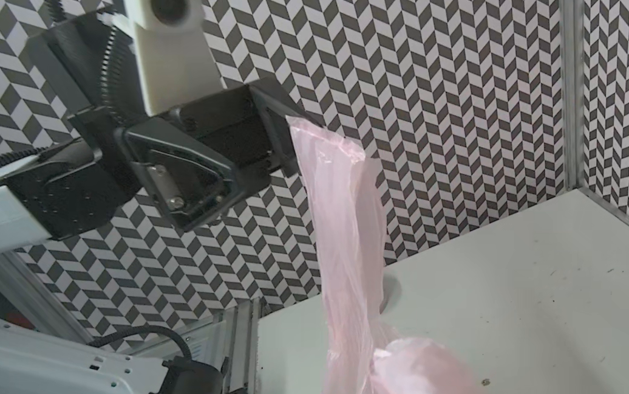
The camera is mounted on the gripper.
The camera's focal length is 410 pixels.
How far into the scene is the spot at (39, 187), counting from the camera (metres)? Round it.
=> Maybe 0.38m.
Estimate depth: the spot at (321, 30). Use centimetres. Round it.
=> 69cm or so.
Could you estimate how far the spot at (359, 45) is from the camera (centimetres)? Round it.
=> Maybe 70cm.
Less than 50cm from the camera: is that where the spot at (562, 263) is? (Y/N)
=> N
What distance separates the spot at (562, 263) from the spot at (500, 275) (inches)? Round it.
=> My estimate is 4in.
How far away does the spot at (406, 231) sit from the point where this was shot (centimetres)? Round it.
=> The depth is 84cm.
